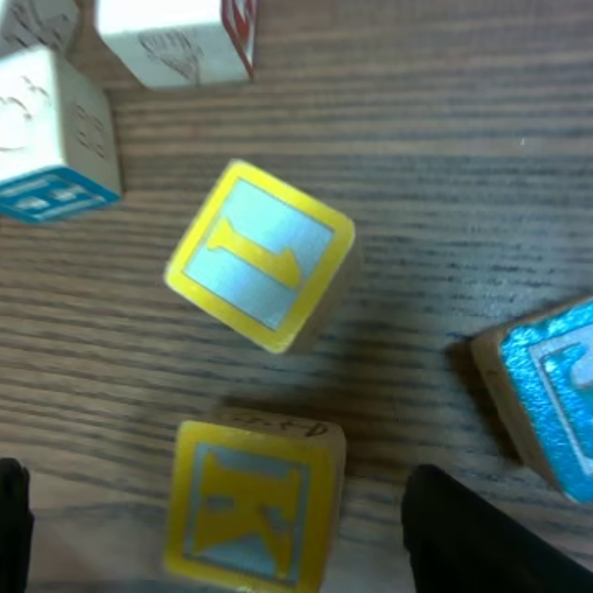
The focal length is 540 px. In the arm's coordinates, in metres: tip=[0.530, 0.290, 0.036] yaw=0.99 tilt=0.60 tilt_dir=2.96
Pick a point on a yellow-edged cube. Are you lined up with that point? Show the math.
Yellow-edged cube: pixel (264, 264)
Spot straight below the gripper: (237, 482)
Offset right in the image ≈ 0.005 m
Offset up in the image ≈ 0.042 m
Image right, in the arm's axes = (cos(yaw), sin(yaw)) = (cos(0.99), sin(0.99)) = (0.549, 0.836)
Image up, in the arm's axes = (-sin(yaw), cos(yaw)) = (-0.836, 0.549)
Move = offset right · image right + offset up · image up = 0.005 · (0.549, 0.836) + 0.042 · (-0.836, 0.549) = (-0.032, 0.027) m
Goal = tip + move = (0.530, 0.290) + (-0.032, 0.027) = (0.498, 0.317) m
Distance to move = √((-0.032)² + 0.027²) = 0.042 m
Lined up (within 0.02 m)? 0.042 ≥ 0.02, so no
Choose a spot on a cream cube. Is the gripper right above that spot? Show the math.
Cream cube: pixel (180, 40)
Spot straight below the gripper: (237, 482)
Offset right in the image ≈ -0.016 m
Offset up in the image ≈ 0.097 m
Image right, in the arm's axes = (cos(yaw), sin(yaw)) = (cos(0.99), sin(0.99)) = (0.549, 0.836)
Image up, in the arm's axes = (-sin(yaw), cos(yaw)) = (-0.836, 0.549)
Move = offset right · image right + offset up · image up = -0.016 · (0.549, 0.836) + 0.097 · (-0.836, 0.549) = (-0.090, 0.040) m
Goal = tip + move = (0.530, 0.290) + (-0.090, 0.040) = (0.440, 0.330) m
Distance to move = √((-0.090)² + 0.040²) = 0.098 m
Lined up (within 0.02 m)? 0.098 ≥ 0.02, so no
